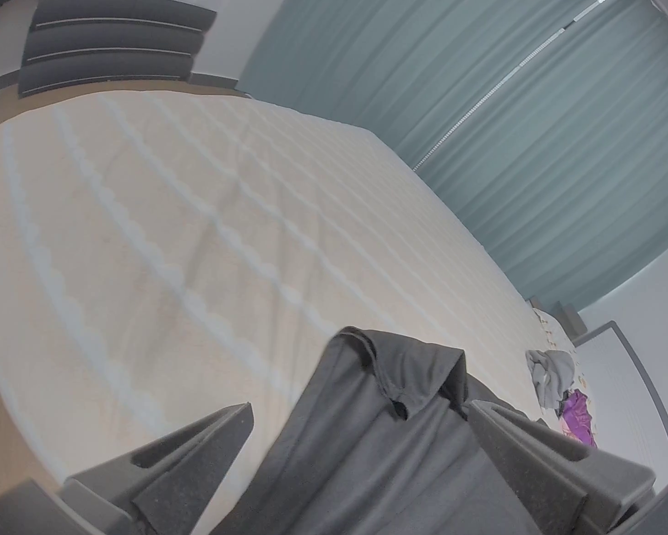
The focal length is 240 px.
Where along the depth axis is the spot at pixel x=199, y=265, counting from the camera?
approximately 0.192 m
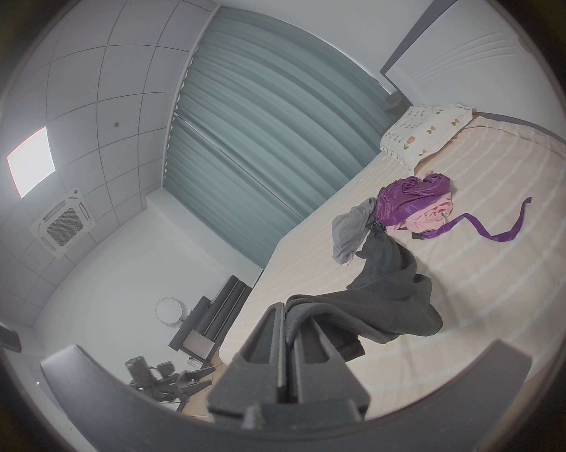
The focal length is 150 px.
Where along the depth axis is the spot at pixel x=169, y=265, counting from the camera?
approximately 2.418 m
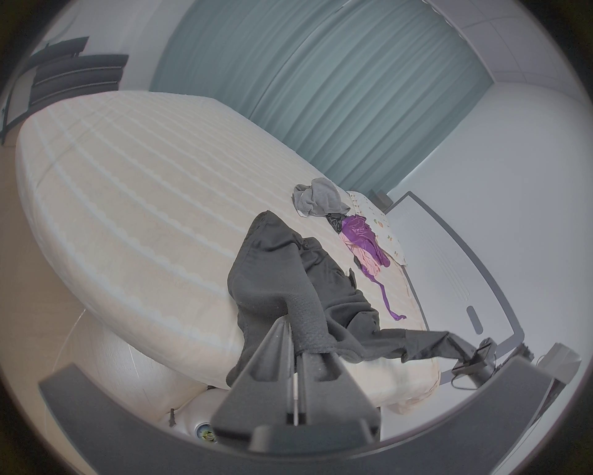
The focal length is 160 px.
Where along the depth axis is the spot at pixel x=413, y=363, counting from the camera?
approximately 0.406 m
